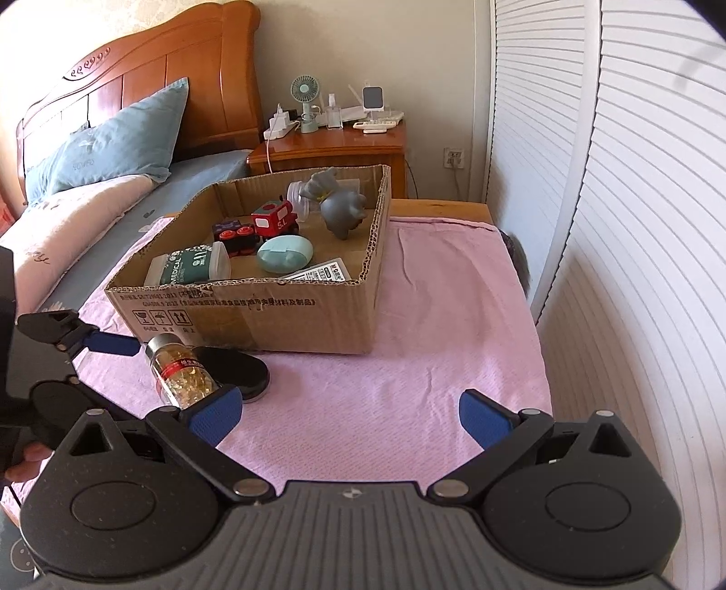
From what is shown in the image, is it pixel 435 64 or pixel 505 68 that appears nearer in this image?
pixel 505 68

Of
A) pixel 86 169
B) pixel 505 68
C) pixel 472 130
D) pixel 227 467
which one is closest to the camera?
pixel 227 467

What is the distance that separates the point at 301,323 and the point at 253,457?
10.4cm

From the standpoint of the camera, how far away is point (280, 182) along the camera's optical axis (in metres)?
0.421

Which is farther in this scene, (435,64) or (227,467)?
(435,64)

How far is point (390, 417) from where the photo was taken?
9.10 inches

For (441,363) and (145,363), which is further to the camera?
(145,363)

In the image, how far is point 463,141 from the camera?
1143 millimetres

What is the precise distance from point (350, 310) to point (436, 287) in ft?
0.412

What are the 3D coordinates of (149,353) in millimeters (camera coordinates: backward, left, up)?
(-246, 171, -35)

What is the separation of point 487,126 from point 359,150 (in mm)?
580

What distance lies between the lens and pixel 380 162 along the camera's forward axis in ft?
2.893

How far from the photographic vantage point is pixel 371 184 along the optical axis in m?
0.407

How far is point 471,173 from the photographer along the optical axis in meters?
1.216

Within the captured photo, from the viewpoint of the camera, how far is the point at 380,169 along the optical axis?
0.392 m

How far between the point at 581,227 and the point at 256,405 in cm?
53.3

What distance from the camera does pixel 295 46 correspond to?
93.2 cm

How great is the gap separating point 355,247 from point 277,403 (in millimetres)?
187

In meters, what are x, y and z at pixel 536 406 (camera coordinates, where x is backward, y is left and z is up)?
(-0.216, -0.136, -0.069)

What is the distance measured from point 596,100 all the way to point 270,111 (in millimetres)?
1116

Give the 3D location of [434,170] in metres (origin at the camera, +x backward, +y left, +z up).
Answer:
(-1.247, -0.330, 0.568)

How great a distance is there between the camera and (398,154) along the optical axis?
0.854 m

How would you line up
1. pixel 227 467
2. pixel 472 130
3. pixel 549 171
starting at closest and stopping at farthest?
1. pixel 227 467
2. pixel 549 171
3. pixel 472 130
